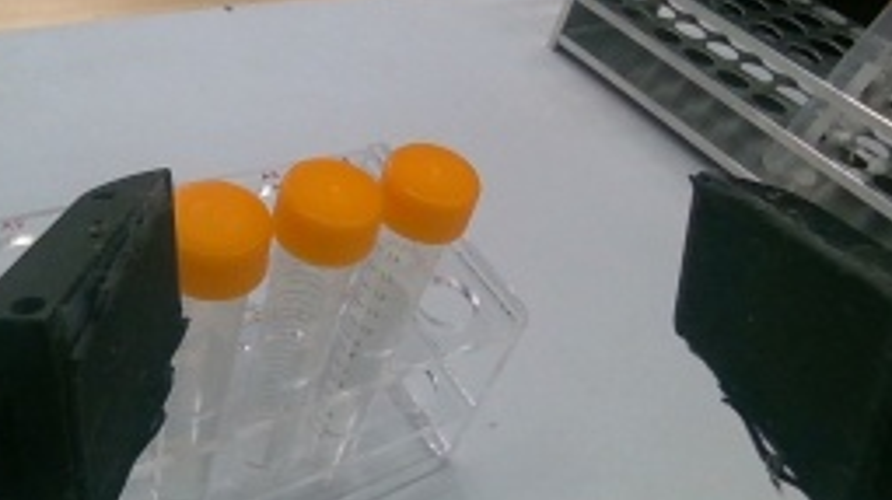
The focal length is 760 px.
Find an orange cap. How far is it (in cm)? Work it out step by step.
Pixel: (222, 218)
Endpoints: (223, 183), (223, 298)
Size in pixels = 298 − 183 = 115 px
Real size ≈ 2.1 cm
Depth = focal length × real size / size in pixels = 760 × 2.1 / 115 = 13.9 cm
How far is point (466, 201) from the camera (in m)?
0.16
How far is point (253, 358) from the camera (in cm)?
17.1
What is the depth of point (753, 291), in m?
0.09
